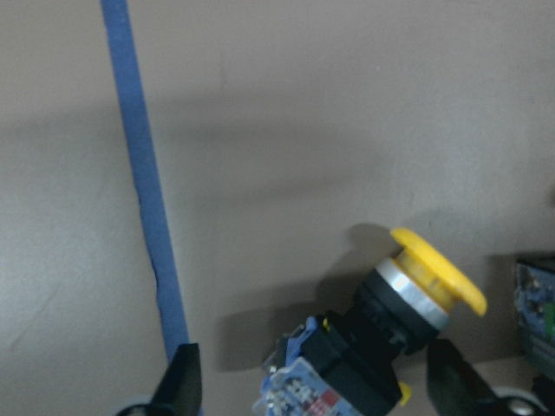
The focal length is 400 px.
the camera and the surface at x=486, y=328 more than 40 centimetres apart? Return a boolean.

false

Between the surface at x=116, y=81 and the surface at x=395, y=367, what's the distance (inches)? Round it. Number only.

6

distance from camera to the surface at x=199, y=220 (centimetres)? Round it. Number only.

16

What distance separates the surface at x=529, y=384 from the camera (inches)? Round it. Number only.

6

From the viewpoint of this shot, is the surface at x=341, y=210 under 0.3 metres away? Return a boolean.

true

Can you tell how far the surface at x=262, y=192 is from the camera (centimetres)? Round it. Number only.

16

